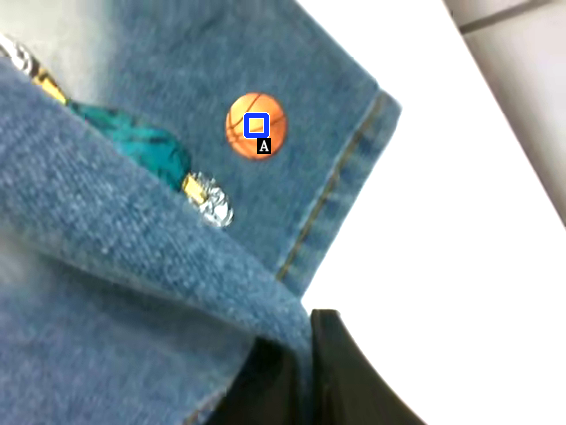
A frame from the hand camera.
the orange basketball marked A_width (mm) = 28
